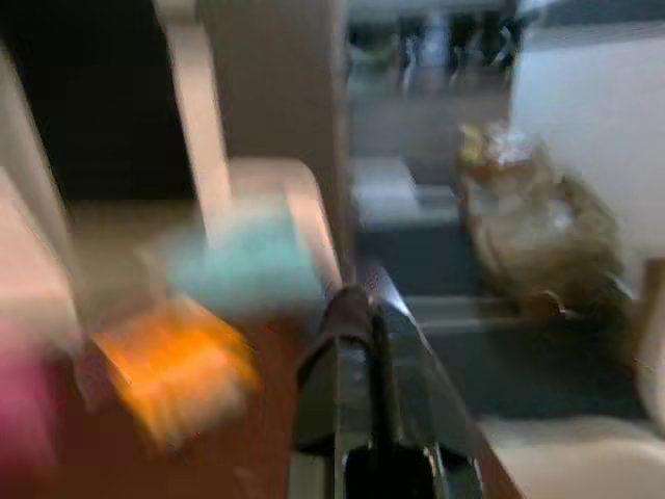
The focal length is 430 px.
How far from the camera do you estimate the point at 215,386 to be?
1.496ft

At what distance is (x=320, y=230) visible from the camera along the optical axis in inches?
36.62

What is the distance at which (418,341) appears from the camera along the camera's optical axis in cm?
8.3

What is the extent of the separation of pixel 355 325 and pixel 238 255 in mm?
823

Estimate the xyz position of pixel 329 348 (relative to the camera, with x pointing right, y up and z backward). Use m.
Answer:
(-0.001, -0.018, -0.078)

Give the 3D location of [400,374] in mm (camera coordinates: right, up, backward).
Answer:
(11, -21, -70)

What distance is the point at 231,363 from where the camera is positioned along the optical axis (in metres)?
0.490

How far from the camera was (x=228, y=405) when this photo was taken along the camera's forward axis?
0.432m

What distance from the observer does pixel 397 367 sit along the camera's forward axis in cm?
7.2

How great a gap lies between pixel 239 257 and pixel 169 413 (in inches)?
18.82

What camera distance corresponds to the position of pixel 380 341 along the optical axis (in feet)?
0.266

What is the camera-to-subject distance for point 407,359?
75 millimetres

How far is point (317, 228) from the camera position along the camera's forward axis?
3.047 ft

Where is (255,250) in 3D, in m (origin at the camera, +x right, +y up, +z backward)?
(-0.167, -0.001, -0.897)
